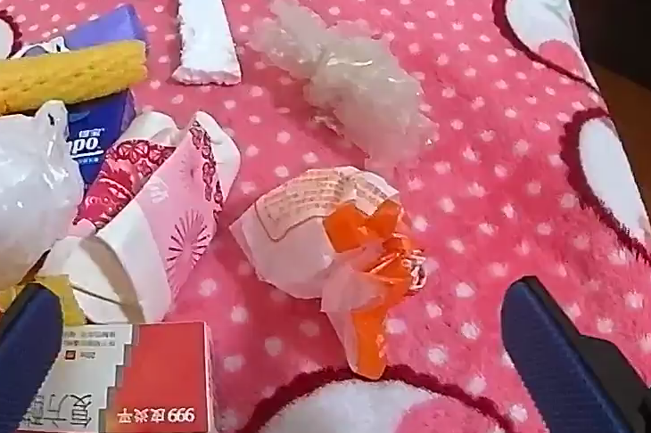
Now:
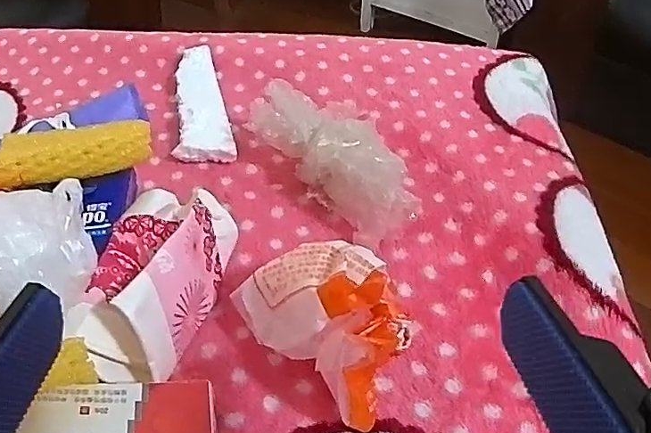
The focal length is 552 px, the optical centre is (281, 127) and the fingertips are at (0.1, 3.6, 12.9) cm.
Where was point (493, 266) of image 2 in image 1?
[514, 200]
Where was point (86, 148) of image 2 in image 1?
[76, 70]
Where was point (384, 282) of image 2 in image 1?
[398, 214]
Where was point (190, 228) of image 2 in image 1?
[186, 153]
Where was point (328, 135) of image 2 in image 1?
[338, 54]
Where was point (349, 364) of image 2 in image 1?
[357, 305]
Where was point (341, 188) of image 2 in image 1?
[351, 111]
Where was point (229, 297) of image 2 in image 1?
[230, 228]
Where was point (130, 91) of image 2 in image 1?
[128, 11]
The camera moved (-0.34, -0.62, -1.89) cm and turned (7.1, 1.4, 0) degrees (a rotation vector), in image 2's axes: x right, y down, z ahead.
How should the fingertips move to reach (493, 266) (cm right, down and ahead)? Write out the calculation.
In image 1: (514, 200)
Lens distortion: too large to triangulate
Estimated depth ≈ 24.5 cm
Right of the camera ≈ 10.2 cm
Down from the camera ≈ 6.7 cm
Offset = (right, down, depth) − fingertips = (10.2, 6.7, 24.5) − (0.1, 3.6, 12.9) = (10.1, 3.1, 11.6) cm
Would the fingertips close on that exact spot? no
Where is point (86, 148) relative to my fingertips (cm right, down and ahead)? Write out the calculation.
In image 1: (76, 70)
Lens distortion: too large to triangulate
Estimated depth ≈ 24.4 cm
Right of the camera ≈ -9.0 cm
Down from the camera ≈ 1.0 cm
Offset = (right, down, depth) − fingertips = (-9.0, 1.0, 24.4) − (0.1, 3.6, 12.9) = (-9.1, -2.6, 11.5) cm
Would the fingertips close on that exact spot? no
